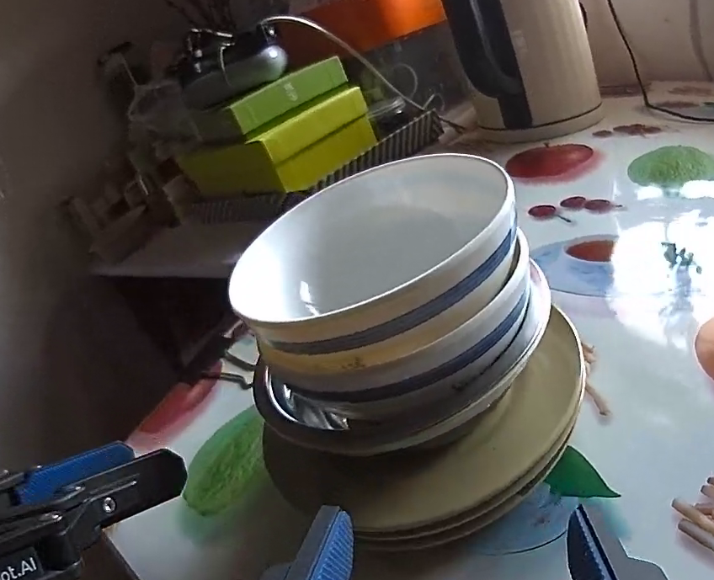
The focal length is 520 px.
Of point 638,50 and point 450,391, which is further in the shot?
point 638,50

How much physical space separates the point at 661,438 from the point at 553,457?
1.95 inches

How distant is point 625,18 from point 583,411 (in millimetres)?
620

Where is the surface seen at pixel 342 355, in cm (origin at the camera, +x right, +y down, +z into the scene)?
(-0.5, 2.0, 15.9)

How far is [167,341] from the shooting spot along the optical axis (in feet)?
3.61

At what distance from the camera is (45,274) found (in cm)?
93.5

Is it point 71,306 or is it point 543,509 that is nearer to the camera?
point 543,509

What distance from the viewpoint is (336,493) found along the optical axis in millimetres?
189

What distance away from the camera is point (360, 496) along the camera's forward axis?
183mm

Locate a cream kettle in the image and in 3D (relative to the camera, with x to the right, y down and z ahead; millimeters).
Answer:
[524, 38], at (150, -255, 450)

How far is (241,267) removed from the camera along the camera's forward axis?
205mm

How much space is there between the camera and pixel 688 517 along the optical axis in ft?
0.47

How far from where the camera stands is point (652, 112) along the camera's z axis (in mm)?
482

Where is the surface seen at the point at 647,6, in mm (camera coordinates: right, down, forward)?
(355, -402, 539)

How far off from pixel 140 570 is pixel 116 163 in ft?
3.13

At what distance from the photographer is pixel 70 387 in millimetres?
987

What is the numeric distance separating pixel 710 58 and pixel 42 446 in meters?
1.37

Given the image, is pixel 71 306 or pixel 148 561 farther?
pixel 71 306
